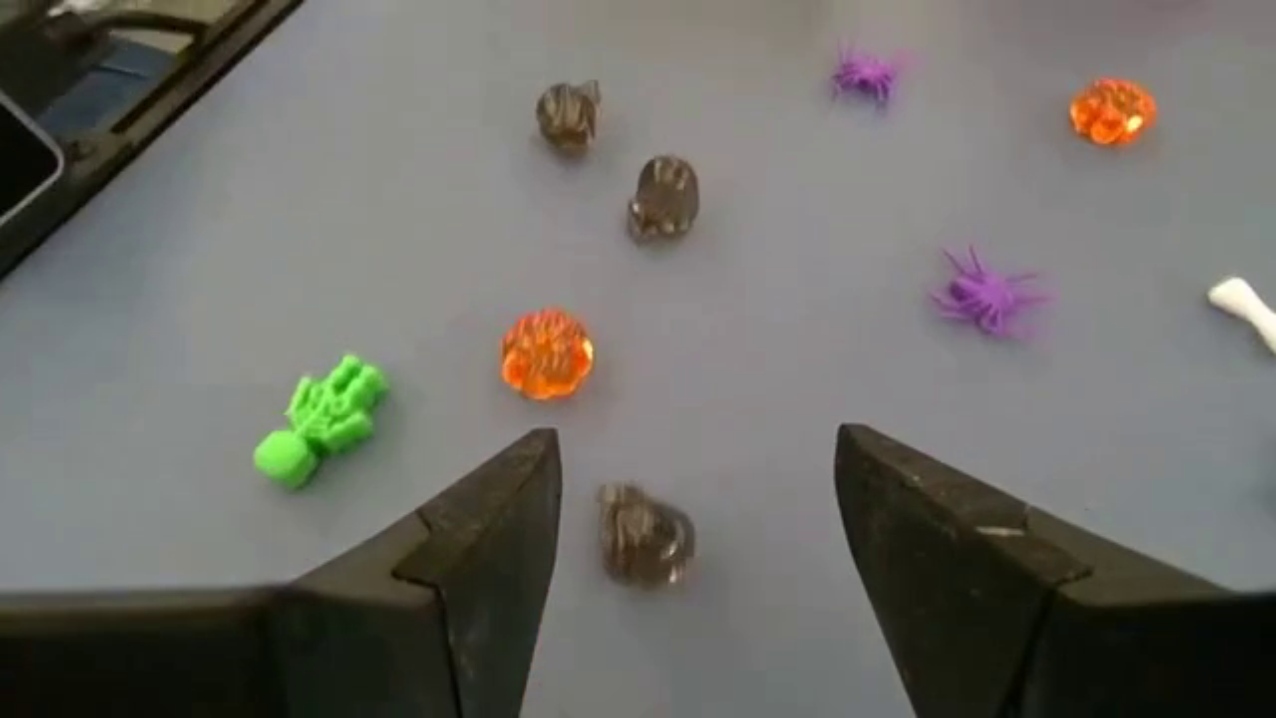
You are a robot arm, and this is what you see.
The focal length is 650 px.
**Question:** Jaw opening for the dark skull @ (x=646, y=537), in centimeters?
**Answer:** 2.1 centimeters

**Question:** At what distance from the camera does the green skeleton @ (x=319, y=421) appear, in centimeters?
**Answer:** 15.3 centimeters

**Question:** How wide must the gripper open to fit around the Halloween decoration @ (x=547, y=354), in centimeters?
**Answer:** 2.3 centimeters

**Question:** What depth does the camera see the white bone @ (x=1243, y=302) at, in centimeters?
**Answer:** 17.7 centimeters

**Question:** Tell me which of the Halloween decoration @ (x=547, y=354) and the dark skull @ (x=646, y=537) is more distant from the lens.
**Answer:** The Halloween decoration

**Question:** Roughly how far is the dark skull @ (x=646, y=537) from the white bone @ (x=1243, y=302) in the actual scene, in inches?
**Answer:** 7.0 inches

